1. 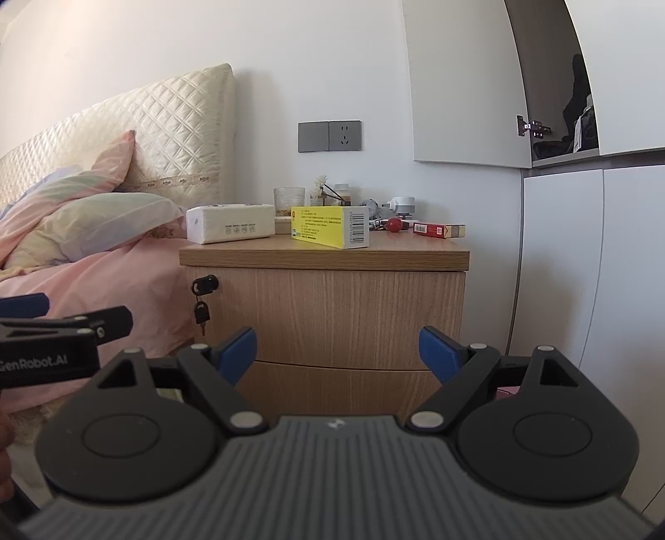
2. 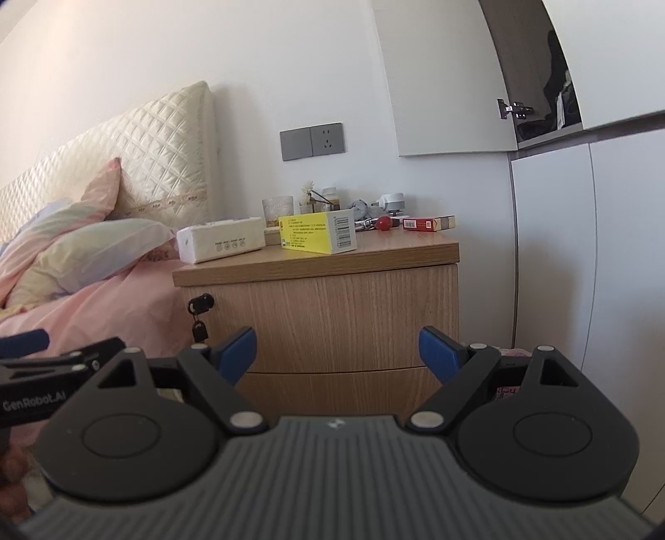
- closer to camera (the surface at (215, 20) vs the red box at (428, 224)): red box at (428, 224)
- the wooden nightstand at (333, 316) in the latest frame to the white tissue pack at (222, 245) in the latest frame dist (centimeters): 21.3
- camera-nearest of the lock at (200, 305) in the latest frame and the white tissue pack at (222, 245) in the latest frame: lock
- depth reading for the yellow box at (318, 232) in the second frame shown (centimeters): 38.6
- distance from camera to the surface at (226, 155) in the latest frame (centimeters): 81.0
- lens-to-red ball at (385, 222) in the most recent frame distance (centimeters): 58.7
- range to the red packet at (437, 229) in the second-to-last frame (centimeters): 48.7
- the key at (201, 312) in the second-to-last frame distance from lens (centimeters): 39.7
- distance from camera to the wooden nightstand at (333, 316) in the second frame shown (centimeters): 39.3
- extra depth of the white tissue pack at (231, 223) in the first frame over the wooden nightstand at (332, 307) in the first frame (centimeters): 7.1
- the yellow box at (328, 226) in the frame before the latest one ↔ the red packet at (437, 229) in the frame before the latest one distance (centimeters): 19.7
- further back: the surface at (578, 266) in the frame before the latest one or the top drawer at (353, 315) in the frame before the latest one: surface at (578, 266) in the frame before the latest one
